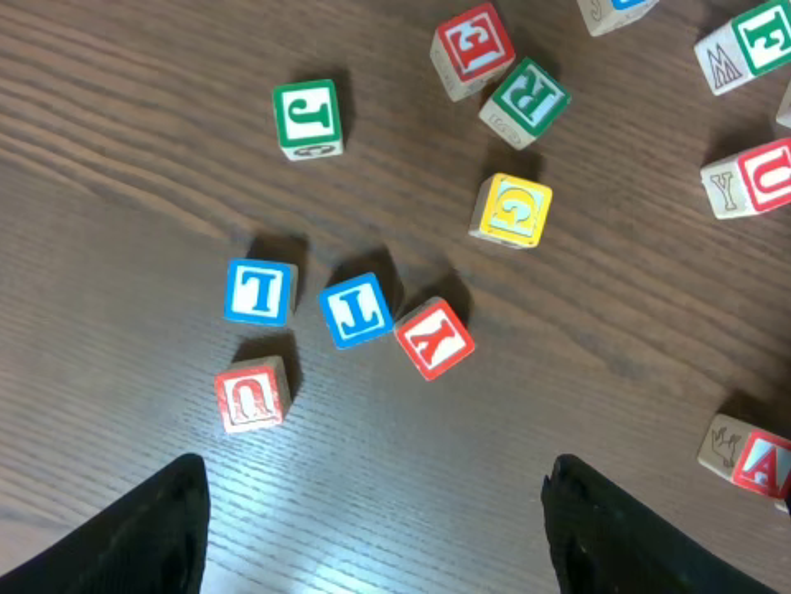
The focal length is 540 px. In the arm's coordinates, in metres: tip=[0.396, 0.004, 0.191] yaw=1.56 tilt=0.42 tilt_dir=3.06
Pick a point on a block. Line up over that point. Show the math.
Block: pixel (473, 55)
Where the gripper would land: (360, 345)
Gap right in the image ≈ 0.052 m
Gap up in the image ≈ 0.144 m
Image right, in the arm's axes = (cos(yaw), sin(yaw)) = (cos(1.56), sin(1.56)) = (0.011, 1.000)
Image up, in the arm's axes = (-sin(yaw), cos(yaw)) = (-1.000, 0.011)
Move = gap right × image right + gap up × image up = 0.052 × (0.011, 1.000) + 0.144 × (-1.000, 0.011) = (-0.143, 0.054) m
Target = tip + move = (0.396, 0.004) + (-0.143, 0.054) = (0.253, 0.058) m
Length of the move = √((-0.143)² + 0.054²) = 0.153 m
Lined up before the move (within 0.02 m)? 0.153 ≥ 0.02, so no
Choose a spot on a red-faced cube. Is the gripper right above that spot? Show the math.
Red-faced cube: pixel (437, 344)
Where the gripper would land: (360, 345)
Gap right in the image ≈ 0.037 m
Gap up in the image ≈ 0.005 m
Image right, in the arm's axes = (cos(yaw), sin(yaw)) = (cos(1.56), sin(1.56)) = (0.011, 1.000)
Image up, in the arm's axes = (-sin(yaw), cos(yaw)) = (-1.000, 0.011)
Move = gap right × image right + gap up × image up = 0.037 × (0.011, 1.000) + 0.005 × (-1.000, 0.011) = (-0.005, 0.037) m
Target = tip + move = (0.396, 0.004) + (-0.005, 0.037) = (0.391, 0.041) m
Length of the move = √((-0.005)² + 0.037²) = 0.037 m
Lined up (within 0.02 m)? 0.037 ≥ 0.02, so no
